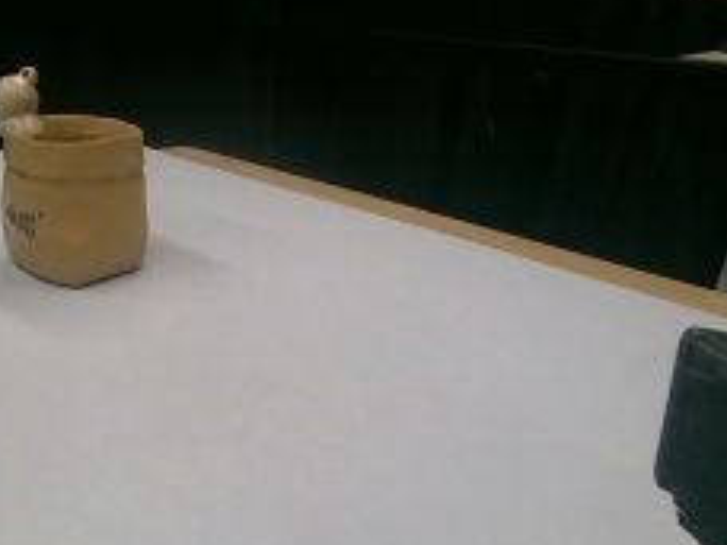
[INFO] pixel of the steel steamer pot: Not found
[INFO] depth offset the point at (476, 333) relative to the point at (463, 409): 6.9 cm
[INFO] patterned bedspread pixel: No patterned bedspread visible
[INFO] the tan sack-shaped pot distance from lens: 33.4 cm
